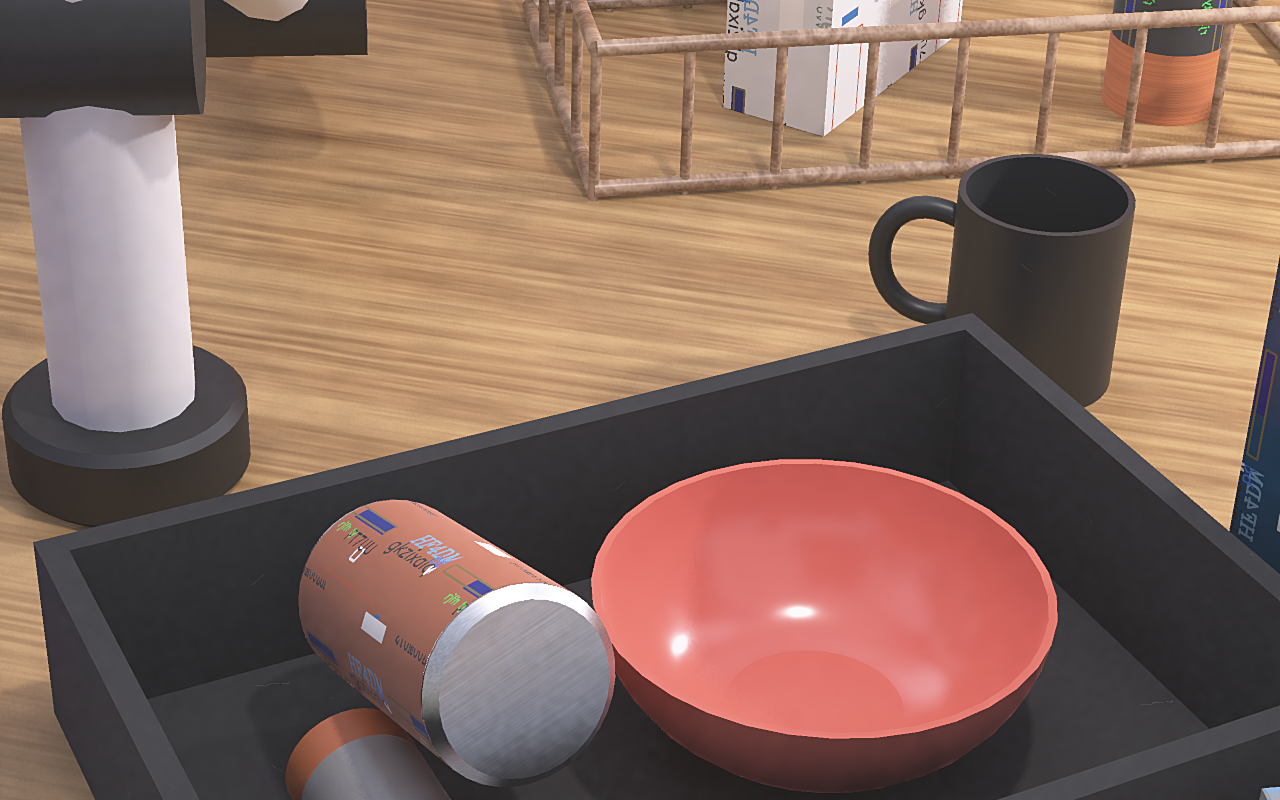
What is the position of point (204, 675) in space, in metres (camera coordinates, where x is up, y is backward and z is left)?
(-0.099, -0.919, 0.157)

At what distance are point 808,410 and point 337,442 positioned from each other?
0.205m

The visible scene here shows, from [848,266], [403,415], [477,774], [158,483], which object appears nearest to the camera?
[477,774]

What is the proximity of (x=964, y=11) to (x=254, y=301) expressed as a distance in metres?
0.500

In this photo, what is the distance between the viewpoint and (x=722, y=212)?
1243 mm

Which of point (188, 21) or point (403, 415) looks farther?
point (403, 415)

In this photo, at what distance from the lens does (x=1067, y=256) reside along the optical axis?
3.453ft

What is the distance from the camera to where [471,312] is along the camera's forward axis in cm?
115.5

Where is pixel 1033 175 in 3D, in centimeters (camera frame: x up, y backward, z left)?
(9.8, -111.2, -17.2)

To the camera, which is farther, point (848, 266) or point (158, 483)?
point (848, 266)

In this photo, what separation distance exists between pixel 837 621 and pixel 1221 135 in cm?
49.5

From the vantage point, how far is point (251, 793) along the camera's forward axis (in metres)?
0.871

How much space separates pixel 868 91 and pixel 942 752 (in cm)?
48.8

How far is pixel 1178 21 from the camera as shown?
1.252 meters

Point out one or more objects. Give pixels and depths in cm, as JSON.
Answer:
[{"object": "mug", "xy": [1025, 268], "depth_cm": 105.7}]

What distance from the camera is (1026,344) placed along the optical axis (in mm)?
1076

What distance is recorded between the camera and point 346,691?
919mm

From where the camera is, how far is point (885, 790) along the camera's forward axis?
88.1 centimetres
